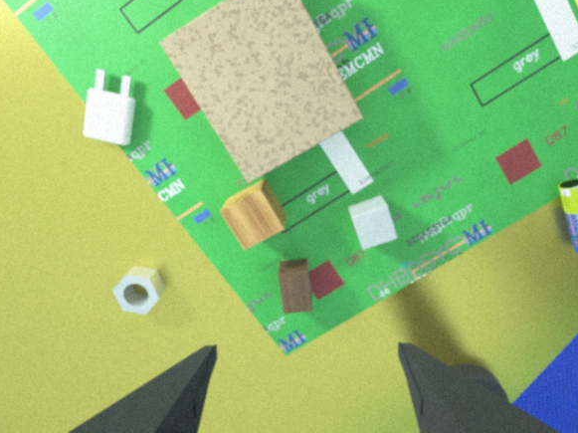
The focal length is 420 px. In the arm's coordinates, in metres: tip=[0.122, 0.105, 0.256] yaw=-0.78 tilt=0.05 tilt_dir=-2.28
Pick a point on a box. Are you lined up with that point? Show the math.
Box: pixel (263, 75)
Where the gripper would land: (304, 167)
Error right in the picture ≈ -0.031 m
Error up in the picture ≈ 0.083 m
Picture right, in the arm's axes = (cos(yaw), sin(yaw)) = (cos(-0.78), sin(-0.78)) = (0.711, -0.703)
Picture up, in the arm's axes = (-sin(yaw), cos(yaw)) = (0.703, 0.711)
Move = error right × picture right + error up × picture up = -0.031 × (0.711, -0.703) + 0.083 × (0.703, 0.711) = (0.036, 0.081) m
New position = tip + move = (0.122, 0.105) + (0.036, 0.081) = (0.158, 0.186) m
Distance to move = √(0.036² + 0.081²) = 0.089 m
Lined up (within 0.02 m)? 0.089 ≥ 0.02, so no
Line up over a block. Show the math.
Block: pixel (254, 214)
Where the gripper would land: (304, 167)
Error right in the picture ≈ -0.044 m
Error up in the picture ≈ -0.032 m
Picture right, in the arm's axes = (cos(yaw), sin(yaw)) = (cos(-0.78), sin(-0.78)) = (0.711, -0.703)
Picture up, in the arm's axes = (-sin(yaw), cos(yaw)) = (0.703, 0.711)
Move = error right × picture right + error up × picture up = -0.044 × (0.711, -0.703) + (-0.032) × (0.703, 0.711) = (-0.054, 0.008) m
New position = tip + move = (0.122, 0.105) + (-0.054, 0.008) = (0.068, 0.113) m
Distance to move = √((-0.054)² + 0.008²) = 0.055 m
Lined up before moving (within 0.02 m)? 0.055 ≥ 0.02, so no
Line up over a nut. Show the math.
Nut: pixel (133, 298)
Where the gripper would land: (304, 167)
Error right in the picture ≈ -0.171 m
Error up in the picture ≈ -0.128 m
Picture right, in the arm's axes = (cos(yaw), sin(yaw)) = (cos(-0.78), sin(-0.78)) = (0.711, -0.703)
Picture up, in the arm's axes = (-sin(yaw), cos(yaw)) = (0.703, 0.711)
Move = error right × picture right + error up × picture up = -0.171 × (0.711, -0.703) + (-0.128) × (0.703, 0.711) = (-0.212, 0.029) m
New position = tip + move = (0.122, 0.105) + (-0.212, 0.029) = (-0.090, 0.134) m
Distance to move = √((-0.212)² + 0.029²) = 0.214 m
Lined up before moving (within 0.02 m)? 0.214 ≥ 0.02, so no
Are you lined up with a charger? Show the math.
Charger: pixel (109, 111)
Where the gripper would land: (304, 167)
Error right in the picture ≈ -0.167 m
Error up in the picture ≈ 0.054 m
Picture right, in the arm's axes = (cos(yaw), sin(yaw)) = (cos(-0.78), sin(-0.78)) = (0.711, -0.703)
Picture up, in the arm's axes = (-sin(yaw), cos(yaw)) = (0.703, 0.711)
Move = error right × picture right + error up × picture up = -0.167 × (0.711, -0.703) + 0.054 × (0.703, 0.711) = (-0.081, 0.156) m
New position = tip + move = (0.122, 0.105) + (-0.081, 0.156) = (0.041, 0.261) m
Distance to move = √((-0.081)² + 0.156²) = 0.176 m
Lined up (within 0.02 m)? 0.176 ≥ 0.02, so no
